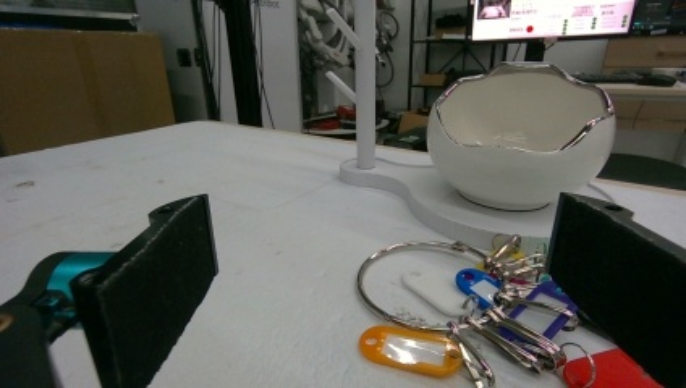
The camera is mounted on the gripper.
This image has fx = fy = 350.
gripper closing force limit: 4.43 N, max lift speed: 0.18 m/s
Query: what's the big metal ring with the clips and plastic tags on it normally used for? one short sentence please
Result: it's normally used to keep keys together and labelled.
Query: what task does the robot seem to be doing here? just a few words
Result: picking up a bunch of tagged keyrings
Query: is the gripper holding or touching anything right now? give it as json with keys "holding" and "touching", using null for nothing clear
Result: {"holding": null, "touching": null}
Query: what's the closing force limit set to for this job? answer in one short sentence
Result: the closing force limit is set to 4.43 N.
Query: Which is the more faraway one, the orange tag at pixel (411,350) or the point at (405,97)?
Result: the point at (405,97)
